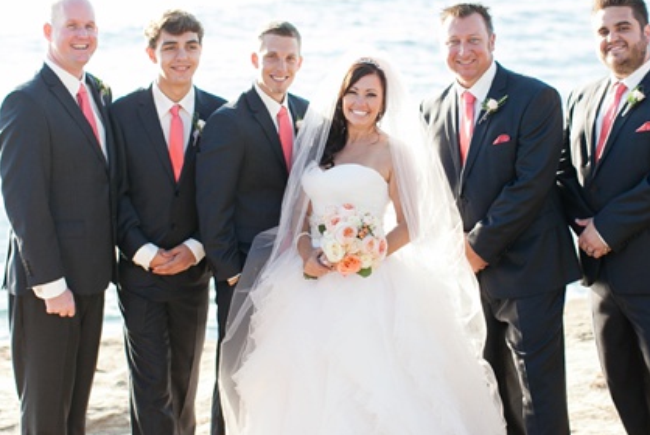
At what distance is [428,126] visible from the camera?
228 inches

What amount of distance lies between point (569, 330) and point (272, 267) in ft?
15.1

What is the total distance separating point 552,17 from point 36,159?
2330 centimetres

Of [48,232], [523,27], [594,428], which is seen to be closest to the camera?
[48,232]

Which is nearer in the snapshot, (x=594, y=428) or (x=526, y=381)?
(x=526, y=381)

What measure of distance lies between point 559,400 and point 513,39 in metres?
20.7

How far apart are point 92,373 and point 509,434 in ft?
6.84

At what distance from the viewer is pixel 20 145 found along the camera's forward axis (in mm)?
5323

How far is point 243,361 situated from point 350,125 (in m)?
1.21

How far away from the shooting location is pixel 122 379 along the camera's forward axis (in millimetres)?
8525

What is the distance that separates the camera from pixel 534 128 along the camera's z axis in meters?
5.35

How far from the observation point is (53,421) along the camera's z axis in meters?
5.58

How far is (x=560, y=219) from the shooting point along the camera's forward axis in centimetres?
548

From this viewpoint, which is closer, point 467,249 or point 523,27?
point 467,249

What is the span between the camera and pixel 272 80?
562 centimetres

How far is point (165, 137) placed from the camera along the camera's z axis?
18.5 ft

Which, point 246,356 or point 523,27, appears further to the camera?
point 523,27

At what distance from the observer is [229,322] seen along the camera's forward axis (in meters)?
5.58

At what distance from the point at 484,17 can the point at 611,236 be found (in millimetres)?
1178

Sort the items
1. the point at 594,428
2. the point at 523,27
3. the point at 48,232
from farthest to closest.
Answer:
the point at 523,27
the point at 594,428
the point at 48,232

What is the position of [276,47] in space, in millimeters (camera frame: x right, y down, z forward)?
(-231, -804, 5607)

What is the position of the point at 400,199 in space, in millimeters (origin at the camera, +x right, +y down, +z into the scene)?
(351, -83, 5513)

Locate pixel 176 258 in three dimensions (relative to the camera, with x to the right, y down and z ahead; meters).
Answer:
(-0.69, 0.19, 5.54)
